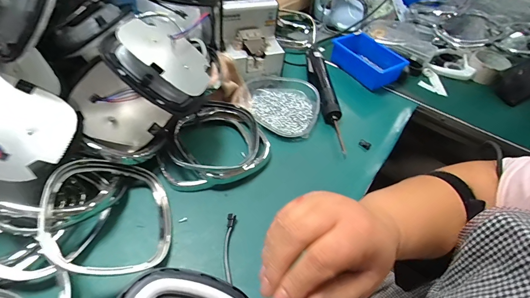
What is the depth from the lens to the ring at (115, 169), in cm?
36.7
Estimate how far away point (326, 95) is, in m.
0.57
